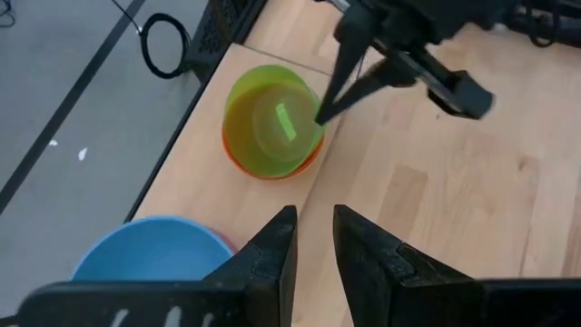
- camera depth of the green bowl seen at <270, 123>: 35 centimetres
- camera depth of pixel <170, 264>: 28 centimetres
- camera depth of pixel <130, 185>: 133 centimetres
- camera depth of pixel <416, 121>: 44 centimetres
